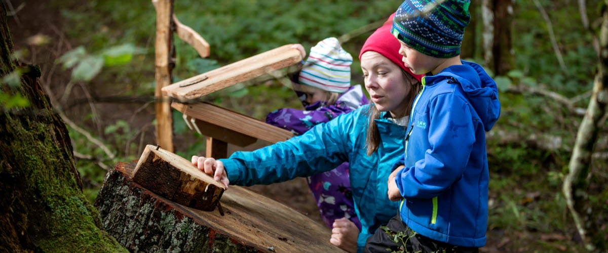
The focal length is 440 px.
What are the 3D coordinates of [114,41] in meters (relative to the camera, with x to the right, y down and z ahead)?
(-3.34, -1.50, 7.83)

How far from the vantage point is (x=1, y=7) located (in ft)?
5.60

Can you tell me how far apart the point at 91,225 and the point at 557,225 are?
3.92m

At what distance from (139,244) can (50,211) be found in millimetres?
376

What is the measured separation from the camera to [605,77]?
9.84ft

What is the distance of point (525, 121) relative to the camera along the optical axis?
557cm

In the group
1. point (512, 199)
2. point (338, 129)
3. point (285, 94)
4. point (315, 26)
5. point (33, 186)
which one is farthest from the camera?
point (315, 26)

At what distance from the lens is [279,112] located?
2957 millimetres

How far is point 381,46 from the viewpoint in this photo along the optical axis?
212 cm

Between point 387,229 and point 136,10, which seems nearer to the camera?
point 387,229

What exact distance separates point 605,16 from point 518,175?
89.3 inches

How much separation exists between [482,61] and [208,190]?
5.25 meters

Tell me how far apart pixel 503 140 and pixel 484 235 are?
11.5 ft

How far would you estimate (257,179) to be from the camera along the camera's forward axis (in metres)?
2.26

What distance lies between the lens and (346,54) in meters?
3.13

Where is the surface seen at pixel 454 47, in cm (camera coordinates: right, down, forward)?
(65, -34, 191)

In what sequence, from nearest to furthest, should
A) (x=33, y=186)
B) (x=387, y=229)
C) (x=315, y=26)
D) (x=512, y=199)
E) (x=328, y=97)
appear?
1. (x=33, y=186)
2. (x=387, y=229)
3. (x=328, y=97)
4. (x=512, y=199)
5. (x=315, y=26)

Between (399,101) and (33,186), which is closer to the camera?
(33,186)

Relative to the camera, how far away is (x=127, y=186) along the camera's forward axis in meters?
1.91

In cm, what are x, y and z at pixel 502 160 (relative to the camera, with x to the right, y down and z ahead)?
(226, 38, 503)

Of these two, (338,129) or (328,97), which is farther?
(328,97)

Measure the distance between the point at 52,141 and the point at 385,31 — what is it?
61.8 inches

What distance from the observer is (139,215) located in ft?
6.13
